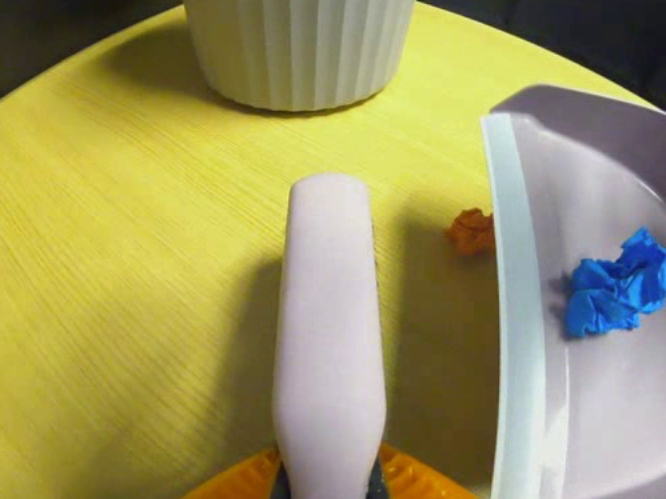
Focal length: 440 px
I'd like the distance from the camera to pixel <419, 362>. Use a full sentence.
The distance from the camera to pixel <419, 362> is 225 millimetres.
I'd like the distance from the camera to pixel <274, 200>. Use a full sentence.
The distance from the camera to pixel <274, 200> is 278 millimetres.
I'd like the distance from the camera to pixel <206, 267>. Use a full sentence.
The distance from the camera to pixel <206, 267> is 248 millimetres.
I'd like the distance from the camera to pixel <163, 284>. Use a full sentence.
The distance from the camera to pixel <163, 284> is 240 millimetres.
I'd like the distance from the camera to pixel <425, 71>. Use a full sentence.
The distance from the camera to pixel <425, 71> is 382 millimetres.
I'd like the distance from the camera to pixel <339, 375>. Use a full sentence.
The distance from the camera to pixel <339, 375> is 109 millimetres.
